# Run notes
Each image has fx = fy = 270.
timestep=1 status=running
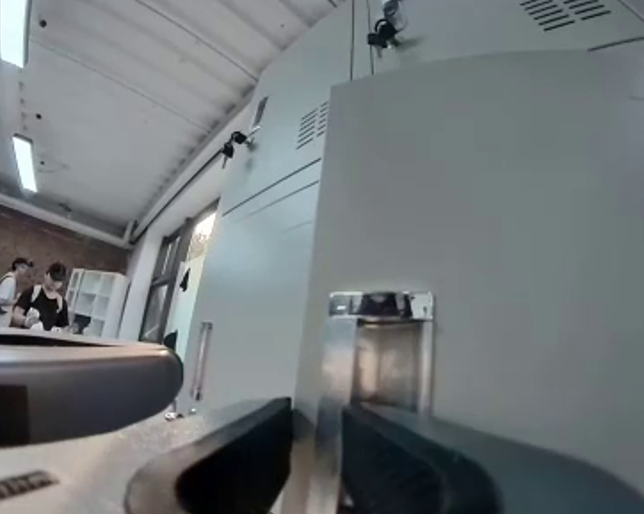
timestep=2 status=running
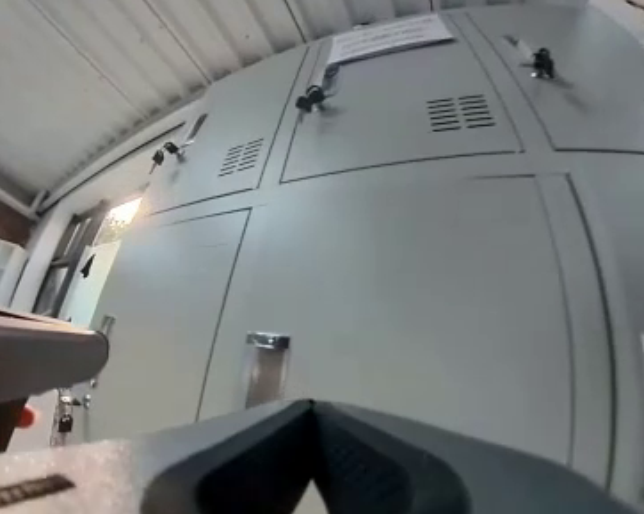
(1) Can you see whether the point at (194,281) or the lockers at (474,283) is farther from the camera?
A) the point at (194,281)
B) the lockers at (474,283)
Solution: A
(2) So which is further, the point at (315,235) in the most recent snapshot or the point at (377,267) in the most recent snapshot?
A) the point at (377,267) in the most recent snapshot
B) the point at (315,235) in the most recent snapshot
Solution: B
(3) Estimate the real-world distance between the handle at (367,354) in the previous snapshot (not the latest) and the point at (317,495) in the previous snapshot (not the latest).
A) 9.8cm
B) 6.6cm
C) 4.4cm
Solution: B
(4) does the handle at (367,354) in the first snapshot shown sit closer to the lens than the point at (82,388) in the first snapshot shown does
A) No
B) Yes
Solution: A
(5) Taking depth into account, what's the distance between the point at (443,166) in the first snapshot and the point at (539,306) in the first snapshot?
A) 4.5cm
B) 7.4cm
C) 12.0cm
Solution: B
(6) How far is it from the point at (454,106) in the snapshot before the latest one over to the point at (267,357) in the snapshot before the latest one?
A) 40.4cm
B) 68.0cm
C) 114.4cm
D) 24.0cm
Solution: D
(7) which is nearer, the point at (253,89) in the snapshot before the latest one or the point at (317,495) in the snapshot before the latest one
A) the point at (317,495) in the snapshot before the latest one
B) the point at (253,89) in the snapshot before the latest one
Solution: A
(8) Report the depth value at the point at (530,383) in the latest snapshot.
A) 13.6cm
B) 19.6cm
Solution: A
